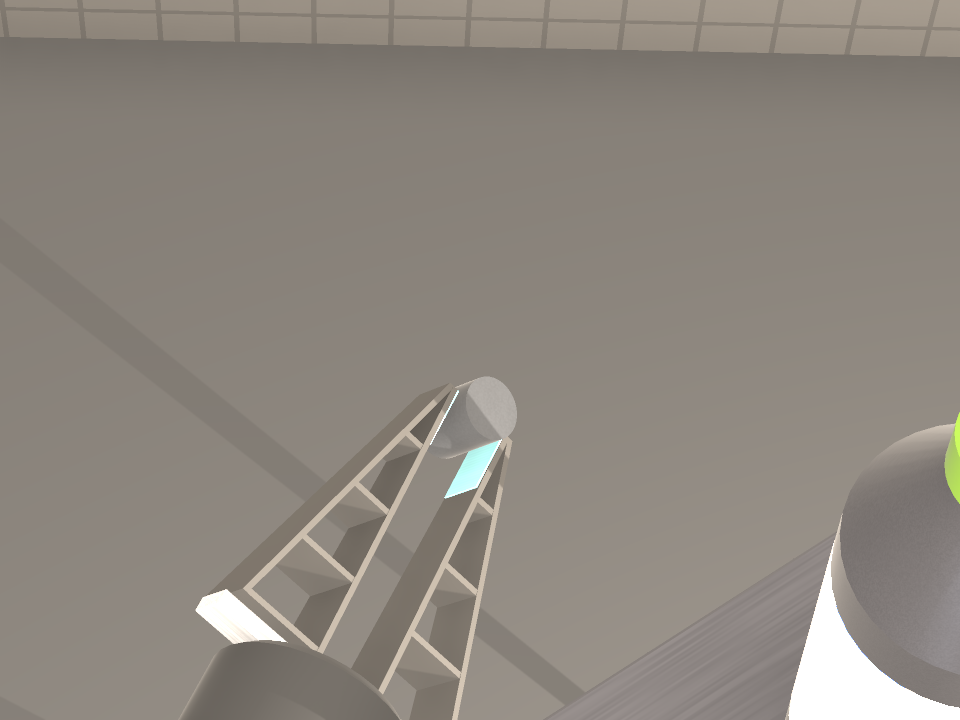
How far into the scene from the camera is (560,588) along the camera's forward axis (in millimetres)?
1112

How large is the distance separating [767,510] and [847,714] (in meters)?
0.398

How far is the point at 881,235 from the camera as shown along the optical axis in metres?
1.198

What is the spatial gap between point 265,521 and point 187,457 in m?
0.039

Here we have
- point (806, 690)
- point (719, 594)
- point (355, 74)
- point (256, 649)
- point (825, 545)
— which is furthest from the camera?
point (355, 74)

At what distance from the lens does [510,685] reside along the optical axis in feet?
3.578

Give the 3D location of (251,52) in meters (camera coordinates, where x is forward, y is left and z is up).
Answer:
(1.233, 0.089, 0.120)

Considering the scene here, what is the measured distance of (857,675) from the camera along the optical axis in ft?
2.360

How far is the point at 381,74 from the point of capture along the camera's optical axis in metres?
1.230

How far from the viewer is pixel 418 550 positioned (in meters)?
1.000

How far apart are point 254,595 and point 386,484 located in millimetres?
76

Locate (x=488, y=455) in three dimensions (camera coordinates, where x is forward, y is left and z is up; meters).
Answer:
(1.009, -0.003, -0.031)

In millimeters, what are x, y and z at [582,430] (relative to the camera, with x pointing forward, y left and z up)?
(1147, -37, -26)

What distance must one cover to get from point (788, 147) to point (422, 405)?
0.907 ft

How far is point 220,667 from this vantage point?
929mm

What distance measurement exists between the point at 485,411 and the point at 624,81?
267 millimetres

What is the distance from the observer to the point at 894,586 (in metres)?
0.693

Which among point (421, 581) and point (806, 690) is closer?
point (806, 690)

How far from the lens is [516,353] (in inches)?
45.80

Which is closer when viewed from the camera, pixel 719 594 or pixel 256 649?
pixel 256 649

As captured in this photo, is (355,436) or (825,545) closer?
(825,545)

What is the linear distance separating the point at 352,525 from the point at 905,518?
1.058ft

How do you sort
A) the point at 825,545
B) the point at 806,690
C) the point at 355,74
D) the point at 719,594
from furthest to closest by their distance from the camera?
the point at 355,74 > the point at 719,594 > the point at 825,545 > the point at 806,690
